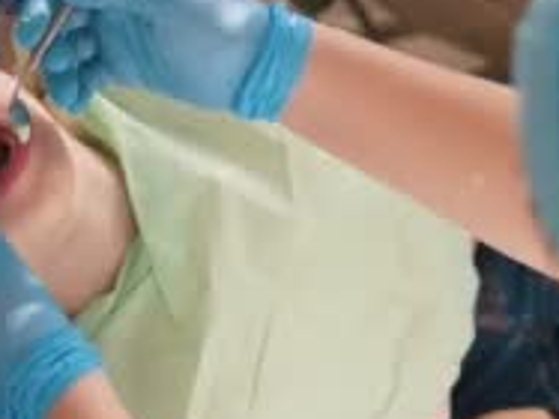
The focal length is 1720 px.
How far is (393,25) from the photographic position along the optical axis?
177 centimetres

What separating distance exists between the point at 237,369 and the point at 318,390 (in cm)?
6

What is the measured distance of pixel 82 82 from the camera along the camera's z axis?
44.8 inches

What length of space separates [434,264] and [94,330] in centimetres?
25

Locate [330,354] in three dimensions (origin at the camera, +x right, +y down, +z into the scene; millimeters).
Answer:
(35, 100, 1201)

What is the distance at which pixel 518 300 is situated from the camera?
129 cm

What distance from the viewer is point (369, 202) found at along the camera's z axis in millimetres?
1239

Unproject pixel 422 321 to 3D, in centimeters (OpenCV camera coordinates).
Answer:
(10, 8, 122)

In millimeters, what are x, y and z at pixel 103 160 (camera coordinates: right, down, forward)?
(-129, -36, 1256)

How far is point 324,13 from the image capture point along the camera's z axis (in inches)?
69.1

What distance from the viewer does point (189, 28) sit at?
105cm

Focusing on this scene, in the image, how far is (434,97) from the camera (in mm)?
1019

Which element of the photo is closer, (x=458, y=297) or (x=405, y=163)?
(x=405, y=163)

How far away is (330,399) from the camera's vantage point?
119 centimetres

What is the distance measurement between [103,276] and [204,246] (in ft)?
0.27

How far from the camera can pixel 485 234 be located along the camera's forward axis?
3.41 ft

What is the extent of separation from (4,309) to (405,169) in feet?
0.85

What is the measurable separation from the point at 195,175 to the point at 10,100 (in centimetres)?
15

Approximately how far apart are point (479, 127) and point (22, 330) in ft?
0.98
